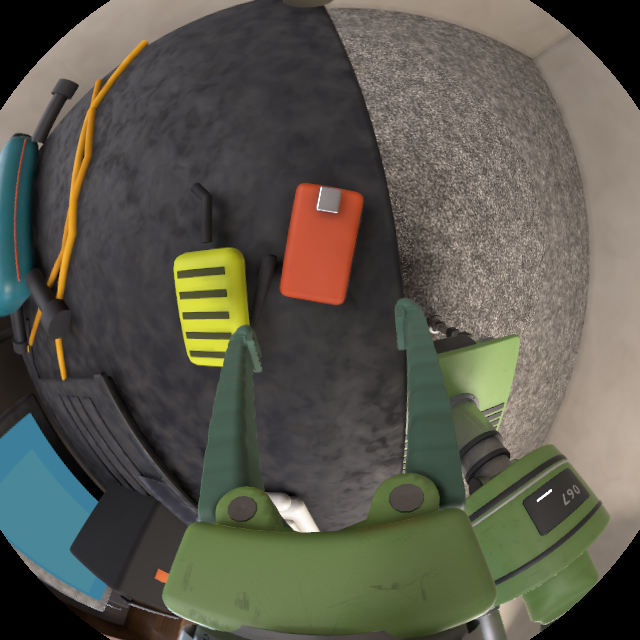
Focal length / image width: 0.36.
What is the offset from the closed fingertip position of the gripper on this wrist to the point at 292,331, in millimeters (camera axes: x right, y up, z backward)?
(-44, -6, -85)

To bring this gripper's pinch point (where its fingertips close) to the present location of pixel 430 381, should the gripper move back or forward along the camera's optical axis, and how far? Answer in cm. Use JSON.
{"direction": "back", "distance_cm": 13.6}

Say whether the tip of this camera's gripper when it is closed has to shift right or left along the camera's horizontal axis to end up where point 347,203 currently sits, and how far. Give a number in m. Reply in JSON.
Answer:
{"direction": "right", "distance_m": 0.025}

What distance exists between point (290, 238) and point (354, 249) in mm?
75

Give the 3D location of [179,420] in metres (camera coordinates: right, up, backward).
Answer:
(-0.287, -0.205, -0.379)

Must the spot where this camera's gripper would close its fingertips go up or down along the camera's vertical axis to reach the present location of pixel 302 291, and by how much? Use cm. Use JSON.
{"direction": "up", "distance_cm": 4.3}

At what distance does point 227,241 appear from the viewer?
0.924 feet

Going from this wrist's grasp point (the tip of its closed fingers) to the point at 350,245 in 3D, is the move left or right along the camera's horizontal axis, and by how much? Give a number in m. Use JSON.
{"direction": "right", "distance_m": 0.029}

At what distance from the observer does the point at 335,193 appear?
0.739 ft

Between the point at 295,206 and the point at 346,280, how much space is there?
0.105 m

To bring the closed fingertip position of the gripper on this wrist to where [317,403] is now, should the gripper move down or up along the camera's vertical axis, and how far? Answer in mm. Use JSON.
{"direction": "down", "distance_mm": 124}

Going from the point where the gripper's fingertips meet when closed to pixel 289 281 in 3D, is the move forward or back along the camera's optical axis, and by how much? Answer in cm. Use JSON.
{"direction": "forward", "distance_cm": 2.9}

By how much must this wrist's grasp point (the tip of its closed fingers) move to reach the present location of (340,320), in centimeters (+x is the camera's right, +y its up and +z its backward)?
(2.2, 1.0, -7.9)

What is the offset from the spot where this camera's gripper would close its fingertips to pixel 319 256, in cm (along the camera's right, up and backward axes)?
(-0.7, 8.2, -2.1)

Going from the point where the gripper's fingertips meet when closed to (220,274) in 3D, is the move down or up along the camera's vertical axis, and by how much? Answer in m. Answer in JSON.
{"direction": "up", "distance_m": 0.063}

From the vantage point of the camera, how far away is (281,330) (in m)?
0.318

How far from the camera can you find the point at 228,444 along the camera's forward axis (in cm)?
7.9

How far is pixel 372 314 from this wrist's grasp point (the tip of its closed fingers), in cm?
10.2

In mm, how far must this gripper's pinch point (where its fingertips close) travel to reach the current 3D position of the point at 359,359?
120

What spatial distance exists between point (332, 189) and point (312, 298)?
0.128 metres
